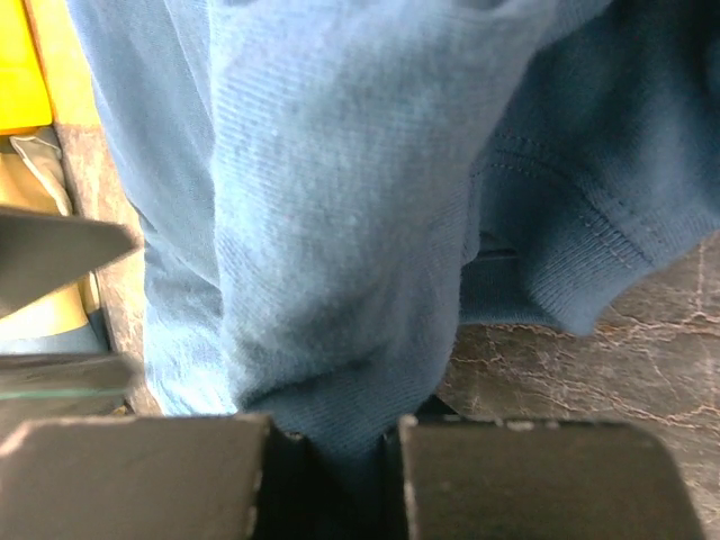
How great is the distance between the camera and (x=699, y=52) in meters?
0.07

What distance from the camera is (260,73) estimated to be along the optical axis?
6.3 centimetres

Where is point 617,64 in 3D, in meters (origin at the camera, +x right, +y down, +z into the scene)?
(0.046, -0.037, 0.077)

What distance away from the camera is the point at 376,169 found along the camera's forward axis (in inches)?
2.38

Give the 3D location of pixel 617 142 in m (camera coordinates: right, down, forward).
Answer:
(0.048, -0.024, 0.081)

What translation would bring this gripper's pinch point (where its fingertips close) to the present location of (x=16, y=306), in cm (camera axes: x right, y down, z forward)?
(-15.5, -0.4, 5.1)

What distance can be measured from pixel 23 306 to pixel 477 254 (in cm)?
20.8

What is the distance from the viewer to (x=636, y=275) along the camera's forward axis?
0.09 meters

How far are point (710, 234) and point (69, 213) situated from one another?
54.4cm

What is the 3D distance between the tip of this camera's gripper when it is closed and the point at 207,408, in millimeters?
91

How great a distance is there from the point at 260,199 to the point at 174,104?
0.10 meters

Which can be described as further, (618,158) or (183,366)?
(183,366)

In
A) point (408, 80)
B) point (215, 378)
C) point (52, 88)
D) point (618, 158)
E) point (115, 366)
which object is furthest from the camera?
point (52, 88)

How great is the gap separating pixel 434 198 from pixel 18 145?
1.693 feet

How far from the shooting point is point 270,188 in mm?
66

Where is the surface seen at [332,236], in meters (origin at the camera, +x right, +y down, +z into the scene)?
(-0.004, -0.005, 0.064)

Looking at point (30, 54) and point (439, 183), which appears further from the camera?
point (30, 54)

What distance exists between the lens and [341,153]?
60 mm

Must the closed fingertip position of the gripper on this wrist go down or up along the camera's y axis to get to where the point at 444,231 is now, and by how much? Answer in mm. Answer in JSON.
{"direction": "up", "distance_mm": 27}

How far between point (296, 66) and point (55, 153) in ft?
1.67

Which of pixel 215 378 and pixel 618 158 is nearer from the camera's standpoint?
pixel 618 158

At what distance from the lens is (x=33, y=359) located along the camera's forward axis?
12.0 cm

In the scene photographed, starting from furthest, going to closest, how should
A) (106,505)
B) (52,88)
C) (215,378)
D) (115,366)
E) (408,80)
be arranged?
(52,88)
(215,378)
(115,366)
(408,80)
(106,505)

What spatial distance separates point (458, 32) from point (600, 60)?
40 millimetres

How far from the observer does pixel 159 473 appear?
0.103ft

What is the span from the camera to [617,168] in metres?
0.08

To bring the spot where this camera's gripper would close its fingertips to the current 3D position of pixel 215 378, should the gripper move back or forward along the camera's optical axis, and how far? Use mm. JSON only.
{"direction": "forward", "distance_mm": 40}
